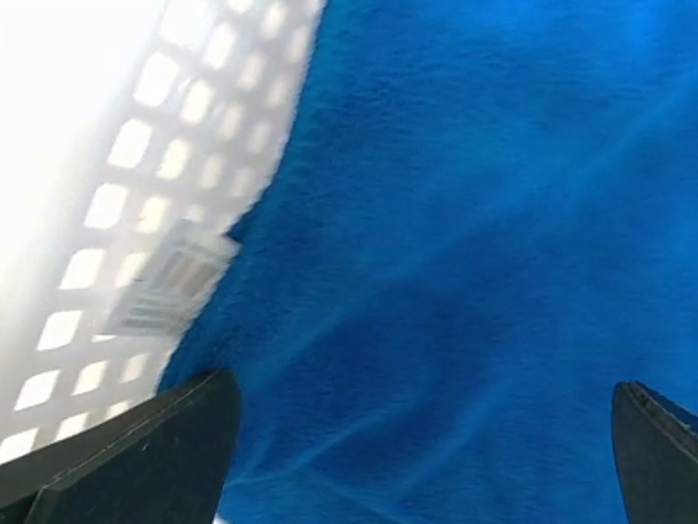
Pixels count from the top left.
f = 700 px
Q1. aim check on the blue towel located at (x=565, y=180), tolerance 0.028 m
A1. No

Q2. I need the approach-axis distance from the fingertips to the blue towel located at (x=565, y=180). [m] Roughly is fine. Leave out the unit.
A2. 0.05

